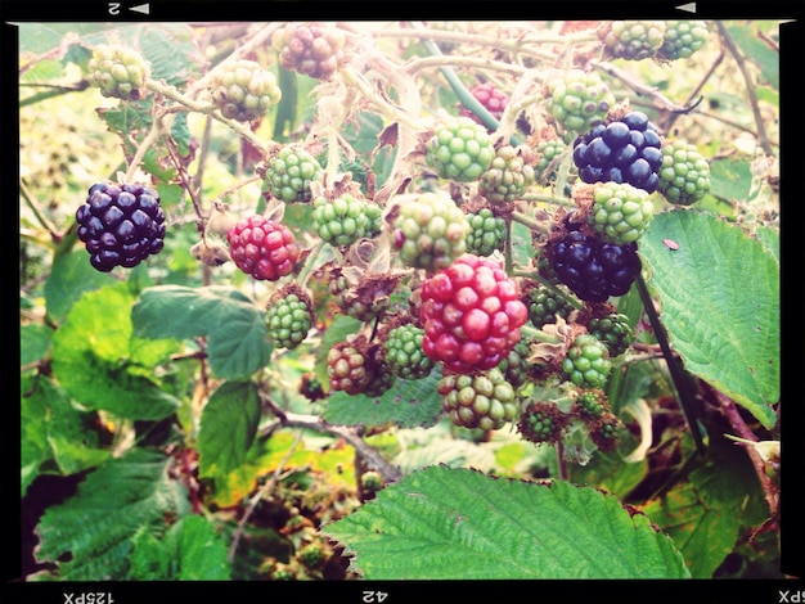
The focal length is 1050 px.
Taking its longest dimension, the ripe black blackberry at column 594, row 265 measures about 1.6 centimetres.
A gripper closing on the unripe red blackberry at column 471, row 315 needs an opening of about 1.9 centimetres.
Checking the thin branch at column 337, row 432 against the ripe black blackberry at column 594, row 265, the farther from the camera turns out to be the thin branch.
Of the unripe red blackberry at column 471, row 315 and the green stem at column 673, row 366, the one farther from the camera is the green stem.
